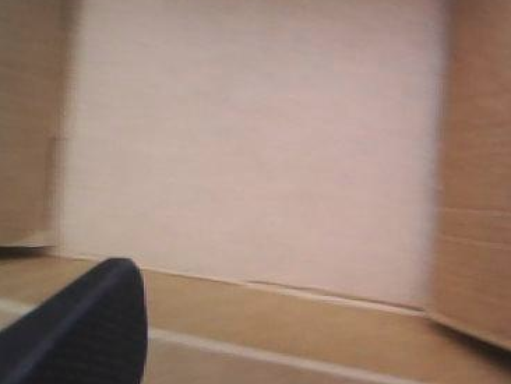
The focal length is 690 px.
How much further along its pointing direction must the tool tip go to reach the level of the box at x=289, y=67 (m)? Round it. 0.25 m along the approach axis.
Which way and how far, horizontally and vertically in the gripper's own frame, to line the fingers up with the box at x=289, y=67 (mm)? It's 36 mm to the left and 25 mm down.
